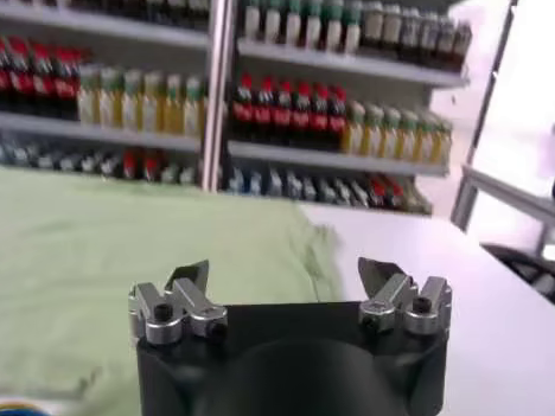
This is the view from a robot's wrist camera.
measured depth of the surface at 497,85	2.165 m
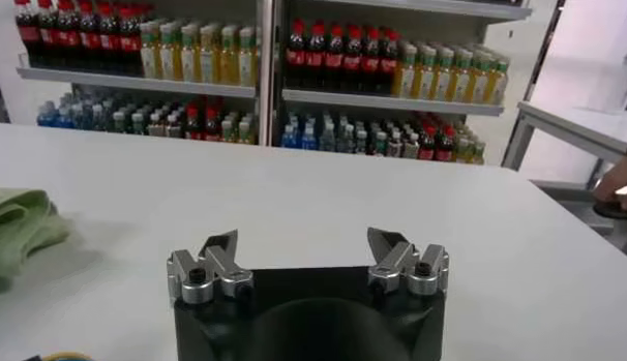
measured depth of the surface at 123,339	0.228 m
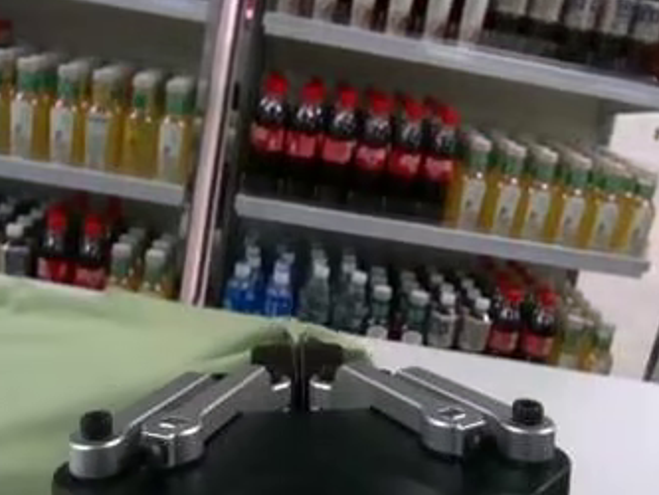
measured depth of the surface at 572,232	1.394 m
